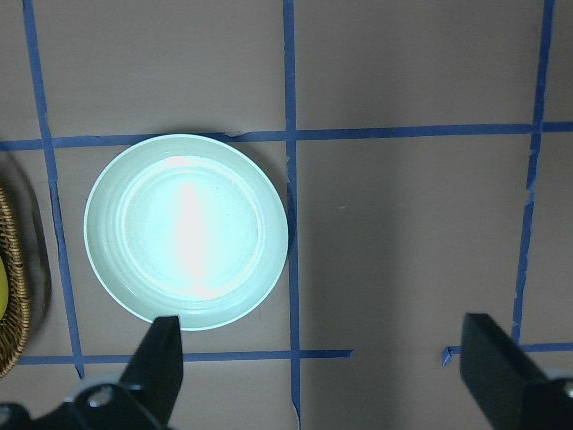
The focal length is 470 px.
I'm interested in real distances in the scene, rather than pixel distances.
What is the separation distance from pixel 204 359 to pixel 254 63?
0.314 meters

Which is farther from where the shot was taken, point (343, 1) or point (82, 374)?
point (82, 374)

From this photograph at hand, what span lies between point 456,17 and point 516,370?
1.311ft

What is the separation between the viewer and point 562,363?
0.510m

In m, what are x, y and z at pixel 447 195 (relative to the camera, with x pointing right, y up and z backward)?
(0.161, 0.019, -0.467)

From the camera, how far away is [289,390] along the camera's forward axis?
519 mm

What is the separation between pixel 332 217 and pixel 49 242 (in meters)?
0.291

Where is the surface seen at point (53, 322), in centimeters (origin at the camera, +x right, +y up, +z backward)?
(-25.0, -11.5, -50.1)

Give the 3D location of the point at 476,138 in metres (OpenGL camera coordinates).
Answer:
(0.185, 0.074, -0.454)

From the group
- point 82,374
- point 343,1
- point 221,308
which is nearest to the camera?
point 343,1

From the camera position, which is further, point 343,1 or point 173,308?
point 173,308

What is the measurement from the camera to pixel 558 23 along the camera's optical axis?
431 mm

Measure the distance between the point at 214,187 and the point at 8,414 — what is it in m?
0.370

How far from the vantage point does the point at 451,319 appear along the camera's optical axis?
498 mm

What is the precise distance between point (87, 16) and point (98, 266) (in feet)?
0.773

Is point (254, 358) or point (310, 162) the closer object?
point (310, 162)

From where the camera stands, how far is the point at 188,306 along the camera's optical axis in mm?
484

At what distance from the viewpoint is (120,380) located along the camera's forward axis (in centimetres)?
11.1

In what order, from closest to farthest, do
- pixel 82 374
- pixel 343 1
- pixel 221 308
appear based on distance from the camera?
pixel 343 1 → pixel 221 308 → pixel 82 374

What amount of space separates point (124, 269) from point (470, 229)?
1.158ft

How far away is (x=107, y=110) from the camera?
44.8cm

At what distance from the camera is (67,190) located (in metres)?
0.466

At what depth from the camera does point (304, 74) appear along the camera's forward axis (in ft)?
1.446
